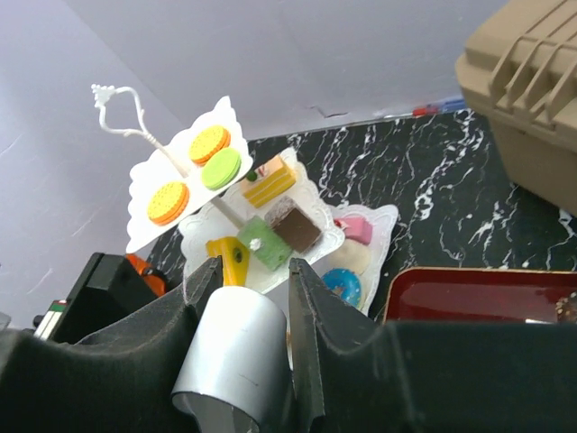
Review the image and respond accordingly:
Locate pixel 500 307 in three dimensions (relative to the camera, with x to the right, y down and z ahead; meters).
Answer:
(0.222, 0.095, 0.413)

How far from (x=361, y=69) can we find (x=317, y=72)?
0.270 ft

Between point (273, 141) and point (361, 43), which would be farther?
point (273, 141)

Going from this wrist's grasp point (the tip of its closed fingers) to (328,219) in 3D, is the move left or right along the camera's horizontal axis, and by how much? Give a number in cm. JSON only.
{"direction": "right", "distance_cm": 5.6}

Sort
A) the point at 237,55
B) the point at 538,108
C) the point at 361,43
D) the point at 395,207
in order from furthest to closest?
the point at 237,55
the point at 361,43
the point at 395,207
the point at 538,108

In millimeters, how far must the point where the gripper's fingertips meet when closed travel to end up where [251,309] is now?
59

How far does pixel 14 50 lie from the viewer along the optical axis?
68.0cm

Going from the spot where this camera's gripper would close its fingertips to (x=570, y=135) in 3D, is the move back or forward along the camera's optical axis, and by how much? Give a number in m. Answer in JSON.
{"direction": "forward", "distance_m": 0.147}

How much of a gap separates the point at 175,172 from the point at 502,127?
343 mm

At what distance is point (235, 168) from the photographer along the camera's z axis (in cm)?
34.6

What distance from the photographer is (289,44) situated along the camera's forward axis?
26.41 inches

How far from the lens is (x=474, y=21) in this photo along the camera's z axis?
0.522 m

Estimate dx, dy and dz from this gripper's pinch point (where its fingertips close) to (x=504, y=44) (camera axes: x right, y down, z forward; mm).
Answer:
(192, -161, 180)

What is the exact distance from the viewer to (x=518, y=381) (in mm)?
32

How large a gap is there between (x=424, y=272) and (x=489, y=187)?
0.146 metres

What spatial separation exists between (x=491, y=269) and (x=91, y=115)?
0.771m

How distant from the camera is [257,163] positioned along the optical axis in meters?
0.816

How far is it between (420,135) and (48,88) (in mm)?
683

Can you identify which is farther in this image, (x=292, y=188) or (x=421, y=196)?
(x=421, y=196)

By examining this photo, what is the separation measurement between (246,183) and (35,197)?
0.469m

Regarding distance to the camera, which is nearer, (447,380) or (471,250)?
(447,380)

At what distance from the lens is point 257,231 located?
1.368 feet

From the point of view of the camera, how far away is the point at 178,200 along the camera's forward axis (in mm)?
363

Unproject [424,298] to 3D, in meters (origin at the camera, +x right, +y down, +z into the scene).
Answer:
(0.158, 0.096, 0.461)

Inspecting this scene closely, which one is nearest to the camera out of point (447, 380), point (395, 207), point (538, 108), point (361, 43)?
point (447, 380)

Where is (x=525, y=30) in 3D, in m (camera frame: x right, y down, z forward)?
(0.190, -0.150, 0.319)

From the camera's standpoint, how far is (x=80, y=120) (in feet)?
2.536
